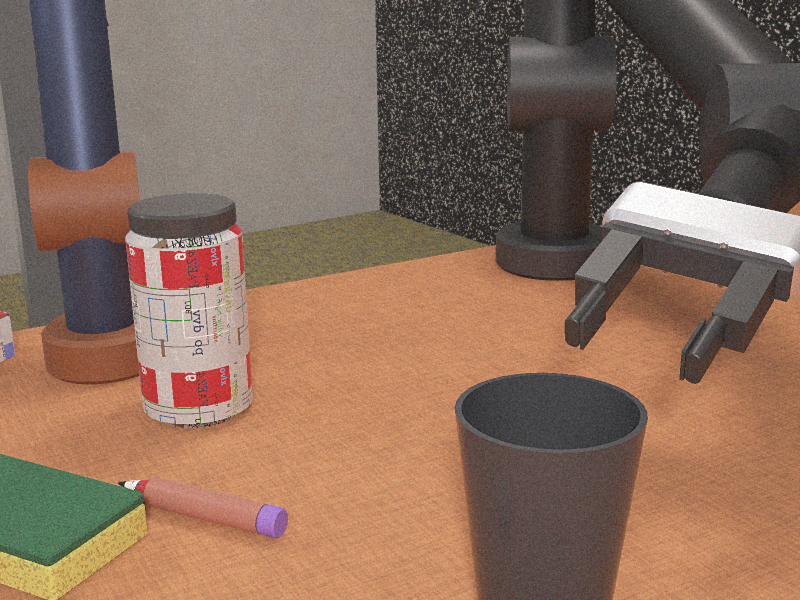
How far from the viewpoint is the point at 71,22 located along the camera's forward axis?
2.383ft

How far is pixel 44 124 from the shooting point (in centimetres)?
74.4

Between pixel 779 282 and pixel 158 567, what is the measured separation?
37.7 cm

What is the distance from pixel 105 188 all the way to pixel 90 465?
0.208m

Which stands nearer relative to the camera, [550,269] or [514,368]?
[514,368]

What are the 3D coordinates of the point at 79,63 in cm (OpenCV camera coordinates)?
(-23.0, -17.0, 73.1)

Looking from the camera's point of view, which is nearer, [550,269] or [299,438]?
[299,438]

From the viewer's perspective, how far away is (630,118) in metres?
3.378

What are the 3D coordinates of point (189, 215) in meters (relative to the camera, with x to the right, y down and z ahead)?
(-0.134, -0.054, 0.648)

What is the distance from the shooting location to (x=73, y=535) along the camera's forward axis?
51.5 centimetres

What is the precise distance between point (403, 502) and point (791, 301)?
50.1 centimetres

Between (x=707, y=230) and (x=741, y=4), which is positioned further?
(x=741, y=4)

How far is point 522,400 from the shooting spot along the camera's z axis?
1.585 feet

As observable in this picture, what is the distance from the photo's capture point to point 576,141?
980 mm

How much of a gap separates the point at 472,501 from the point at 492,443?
40mm

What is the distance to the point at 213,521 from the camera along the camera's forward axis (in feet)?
1.871

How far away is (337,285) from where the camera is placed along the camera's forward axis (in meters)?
0.996

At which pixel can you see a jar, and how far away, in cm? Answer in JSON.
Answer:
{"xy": [189, 309], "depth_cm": 66.1}
